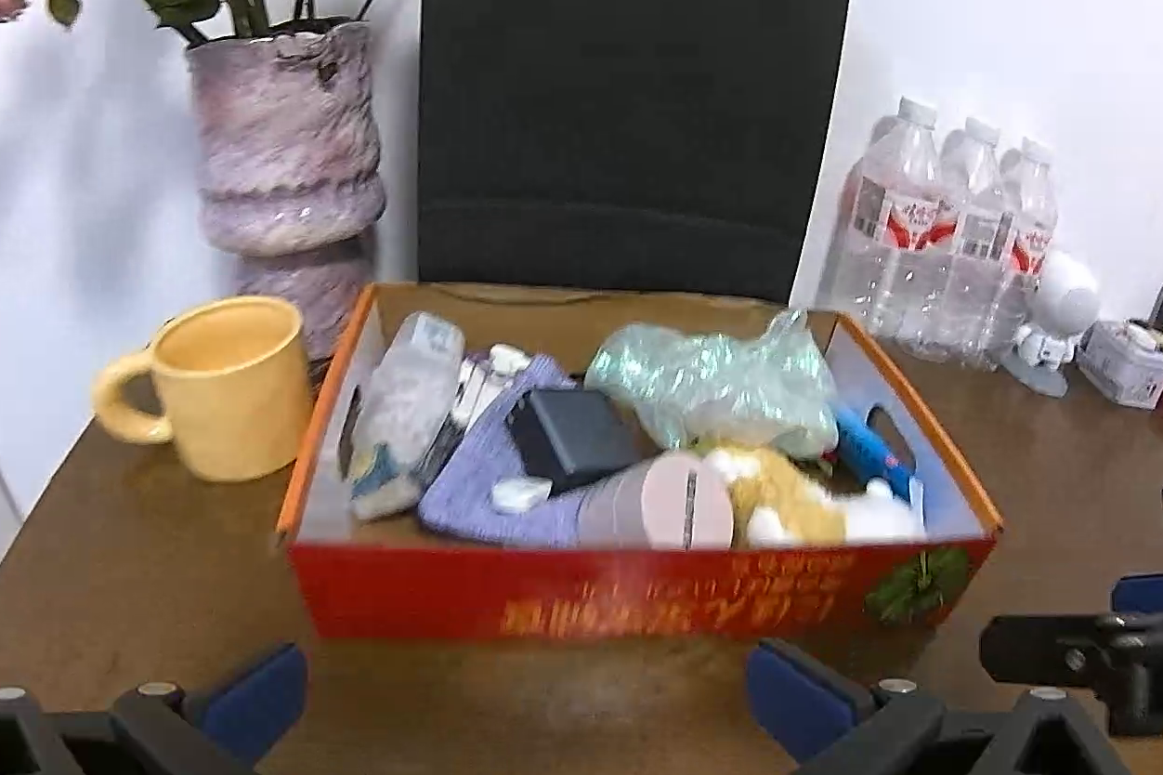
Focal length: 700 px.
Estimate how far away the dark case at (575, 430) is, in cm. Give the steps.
Real size ≈ 5.6 cm
Edge pixels: (520, 453), (618, 413)
Size in pixels = sqrt((618 - 520)^2 + (453 - 413)^2) = 106 px
Depth = focal length * real size / size in pixels = 700 * 5.6 / 106 = 37.0 cm
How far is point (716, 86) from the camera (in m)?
0.353
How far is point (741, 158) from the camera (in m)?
0.382
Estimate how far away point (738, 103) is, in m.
0.358
